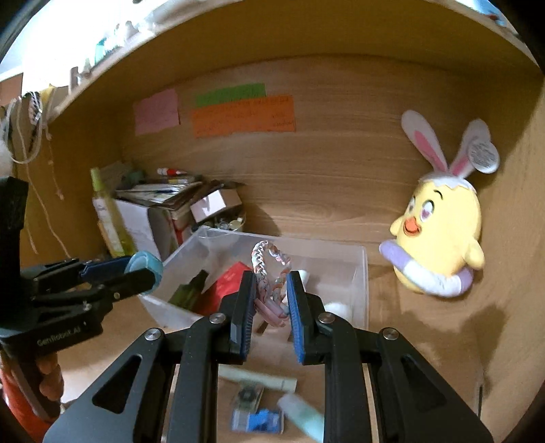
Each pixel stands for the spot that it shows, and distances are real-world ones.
The distance of pixel (253, 122) from pixel (364, 212) is about 26 cm.
Pixel (231, 233) sits 32 cm from the camera.
Pixel (349, 70) and pixel (156, 246) are 45 cm apart.
The Euclidean distance from pixel (266, 140) to pixel (231, 233) measures 17 cm.
